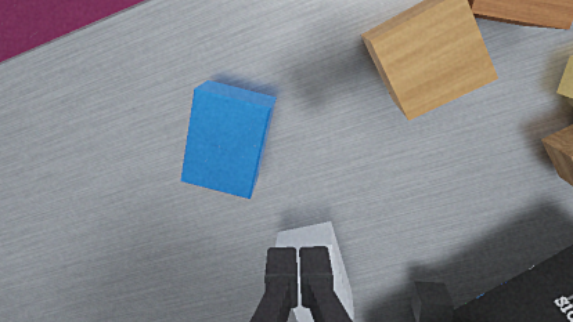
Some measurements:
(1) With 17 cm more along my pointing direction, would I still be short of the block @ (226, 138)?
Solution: No.
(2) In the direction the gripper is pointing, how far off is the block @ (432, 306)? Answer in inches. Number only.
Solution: 3.9
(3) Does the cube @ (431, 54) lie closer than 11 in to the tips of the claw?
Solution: Yes.
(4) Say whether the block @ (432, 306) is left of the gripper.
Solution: No.
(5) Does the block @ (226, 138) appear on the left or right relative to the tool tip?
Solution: left
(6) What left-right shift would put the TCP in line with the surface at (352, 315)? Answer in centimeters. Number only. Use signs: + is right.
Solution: +4.1
